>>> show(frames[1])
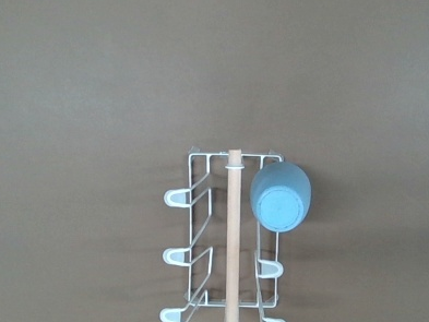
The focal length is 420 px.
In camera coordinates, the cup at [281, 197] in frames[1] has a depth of 451mm.
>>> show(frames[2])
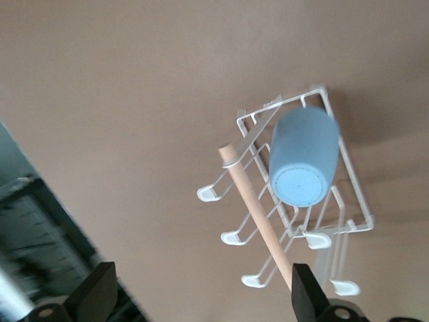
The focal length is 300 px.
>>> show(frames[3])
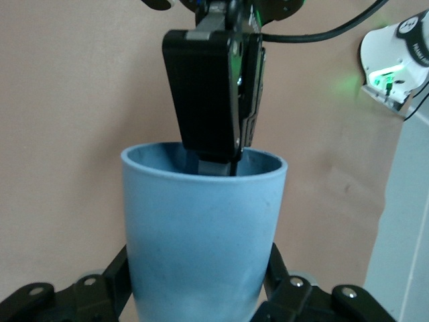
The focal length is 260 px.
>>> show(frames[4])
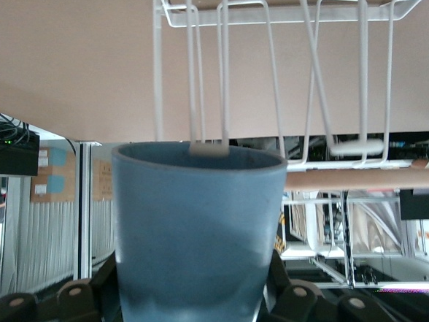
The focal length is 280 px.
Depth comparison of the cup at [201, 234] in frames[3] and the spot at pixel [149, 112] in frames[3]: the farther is the spot at pixel [149, 112] in frames[3].
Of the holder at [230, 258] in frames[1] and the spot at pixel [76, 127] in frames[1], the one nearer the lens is the holder at [230, 258] in frames[1].
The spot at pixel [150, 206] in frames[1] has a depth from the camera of 625mm.
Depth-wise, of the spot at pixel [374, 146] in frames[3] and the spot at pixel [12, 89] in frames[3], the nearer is the spot at pixel [12, 89] in frames[3].
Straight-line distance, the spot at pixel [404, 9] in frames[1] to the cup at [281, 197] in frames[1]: 335mm.
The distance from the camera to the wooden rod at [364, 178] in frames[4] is 183mm.
